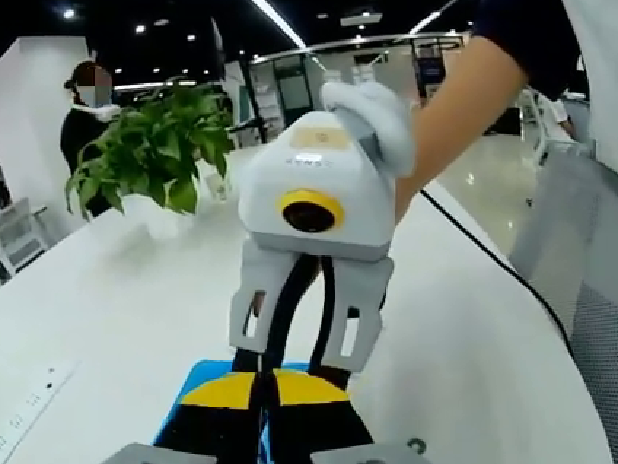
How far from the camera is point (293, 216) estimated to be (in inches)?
5.27

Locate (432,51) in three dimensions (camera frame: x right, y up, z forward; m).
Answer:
(2.509, 3.407, 4.869)

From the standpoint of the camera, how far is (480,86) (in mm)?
218

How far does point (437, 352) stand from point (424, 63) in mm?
6141

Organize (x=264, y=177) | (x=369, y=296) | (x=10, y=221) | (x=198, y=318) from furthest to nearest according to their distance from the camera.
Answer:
(x=10, y=221) → (x=198, y=318) → (x=369, y=296) → (x=264, y=177)

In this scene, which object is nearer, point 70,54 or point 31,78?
point 31,78

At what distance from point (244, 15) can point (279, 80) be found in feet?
5.020

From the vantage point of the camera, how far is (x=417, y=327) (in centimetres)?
30.0

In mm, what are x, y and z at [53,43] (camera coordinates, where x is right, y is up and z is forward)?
(-2690, 2137, 1995)

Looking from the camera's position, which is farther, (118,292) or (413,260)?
(118,292)

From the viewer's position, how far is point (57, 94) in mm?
2169

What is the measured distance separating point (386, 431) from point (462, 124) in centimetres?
25.2

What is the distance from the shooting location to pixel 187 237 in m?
0.634

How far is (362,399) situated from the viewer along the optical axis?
9.24 inches

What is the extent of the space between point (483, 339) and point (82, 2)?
12.955 feet

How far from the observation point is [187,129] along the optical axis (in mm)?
548

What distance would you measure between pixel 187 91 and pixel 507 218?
2549mm

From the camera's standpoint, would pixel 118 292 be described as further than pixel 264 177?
Yes

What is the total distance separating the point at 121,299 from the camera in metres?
0.434

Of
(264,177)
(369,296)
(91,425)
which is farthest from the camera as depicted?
(91,425)

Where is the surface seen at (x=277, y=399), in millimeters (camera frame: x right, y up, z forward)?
(-8, -51, 85)

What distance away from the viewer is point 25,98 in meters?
1.774

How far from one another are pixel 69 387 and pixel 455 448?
41.0cm
